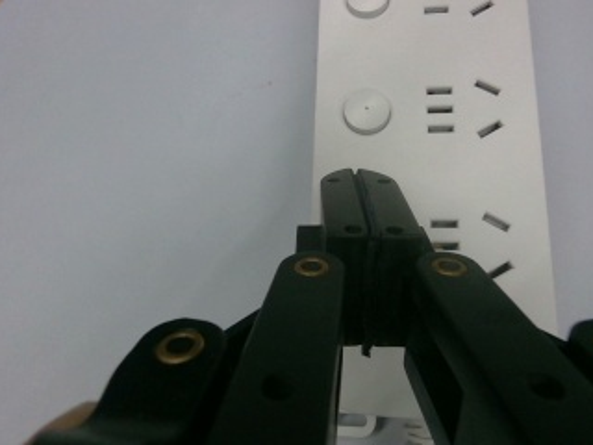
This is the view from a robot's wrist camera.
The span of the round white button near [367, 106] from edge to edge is 1.5 centimeters.
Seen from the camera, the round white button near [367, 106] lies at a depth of 13.1 centimeters.
